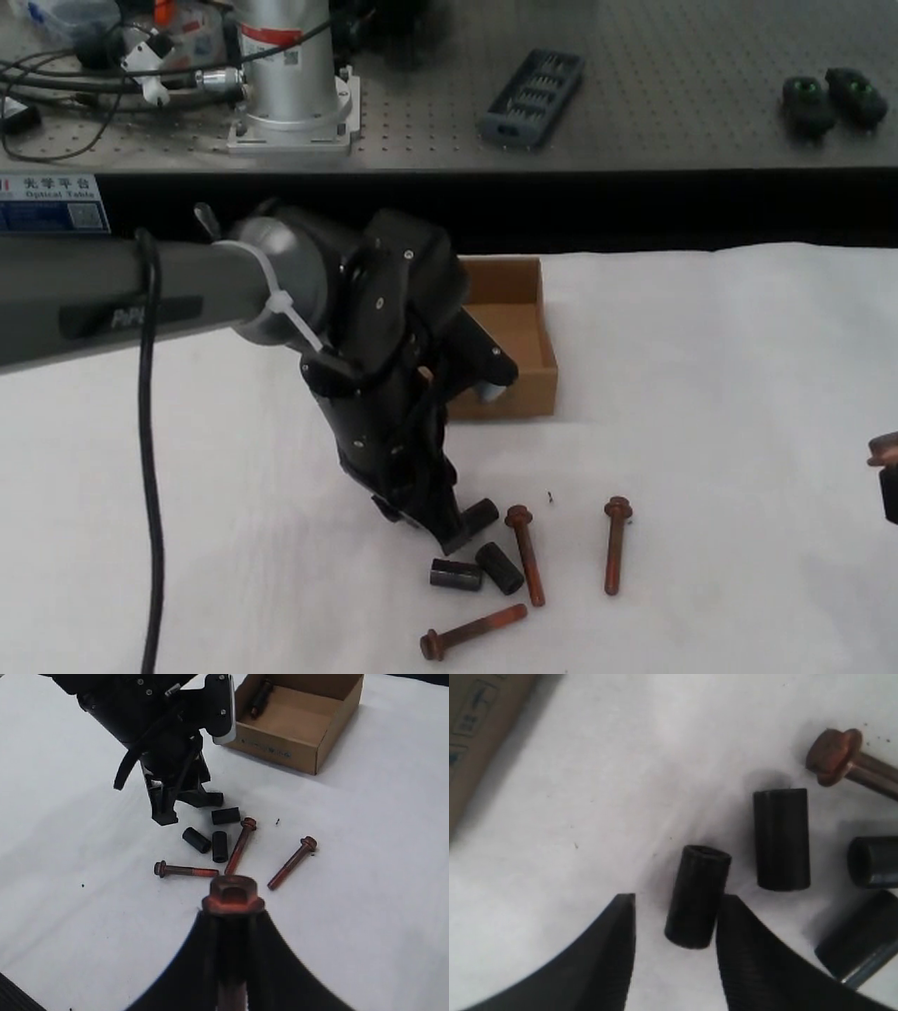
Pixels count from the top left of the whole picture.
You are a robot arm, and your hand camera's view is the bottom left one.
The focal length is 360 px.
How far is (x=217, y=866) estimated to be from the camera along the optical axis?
419 mm

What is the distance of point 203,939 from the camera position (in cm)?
8.9

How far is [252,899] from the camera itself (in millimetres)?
108

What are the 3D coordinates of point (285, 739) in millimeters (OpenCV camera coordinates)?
(74, -125, 431)

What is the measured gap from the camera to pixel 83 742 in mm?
554

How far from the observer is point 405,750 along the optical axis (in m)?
0.453

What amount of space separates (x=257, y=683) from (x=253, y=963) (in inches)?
20.45

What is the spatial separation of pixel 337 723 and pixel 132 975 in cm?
37.7

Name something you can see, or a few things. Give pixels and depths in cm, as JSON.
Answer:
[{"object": "bolt", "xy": [233, 896], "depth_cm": 10.6}]

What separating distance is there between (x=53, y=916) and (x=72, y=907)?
0.074 ft

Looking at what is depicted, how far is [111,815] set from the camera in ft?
1.573

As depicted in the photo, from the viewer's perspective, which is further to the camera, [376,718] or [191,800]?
[376,718]

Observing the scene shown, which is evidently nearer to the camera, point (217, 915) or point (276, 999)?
point (276, 999)

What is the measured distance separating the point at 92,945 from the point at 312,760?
0.329 meters

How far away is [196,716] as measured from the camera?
1.056ft

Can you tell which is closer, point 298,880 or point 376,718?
point 298,880

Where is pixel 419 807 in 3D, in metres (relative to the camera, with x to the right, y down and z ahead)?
(0.225, -0.041, 0.413)

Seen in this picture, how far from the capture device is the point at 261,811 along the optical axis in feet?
1.459
